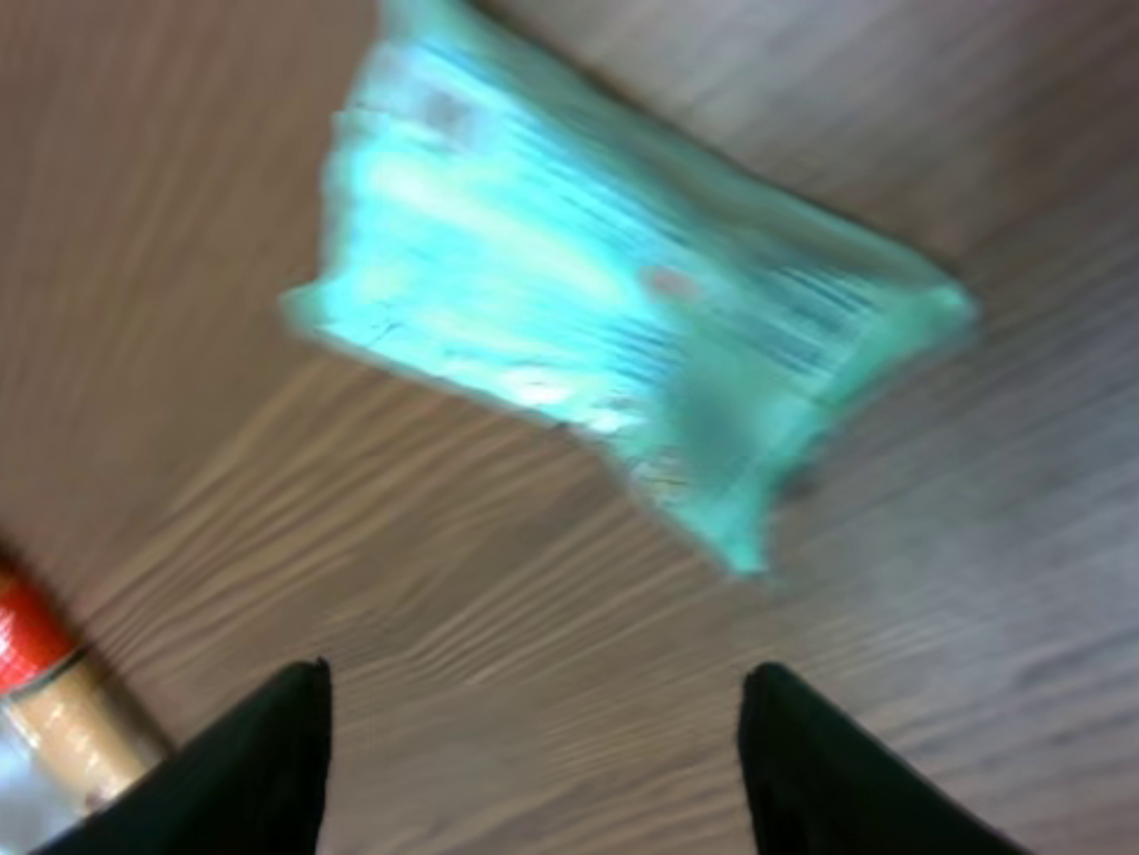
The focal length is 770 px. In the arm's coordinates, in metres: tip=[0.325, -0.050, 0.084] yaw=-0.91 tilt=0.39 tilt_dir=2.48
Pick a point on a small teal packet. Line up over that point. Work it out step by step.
Small teal packet: pixel (575, 271)
Going straight down, the gripper lands at: (691, 390)
Offset right in the image ≈ -0.027 m
Offset up in the image ≈ 0.024 m
Image right, in the arm's axes = (cos(yaw), sin(yaw)) = (cos(-0.91), sin(-0.91)) = (0.614, -0.790)
Image up, in the arm's axes = (-sin(yaw), cos(yaw)) = (0.790, 0.614)
Move = offset right · image right + offset up · image up = -0.027 · (0.614, -0.790) + 0.024 · (0.790, 0.614) = (0.002, 0.036) m
Target = tip + move = (0.325, -0.050) + (0.002, 0.036) = (0.327, -0.014) m
Distance to move = √(0.002² + 0.036²) = 0.036 m
Lined up before moving (within 0.02 m)? 0.036 ≥ 0.02, so no
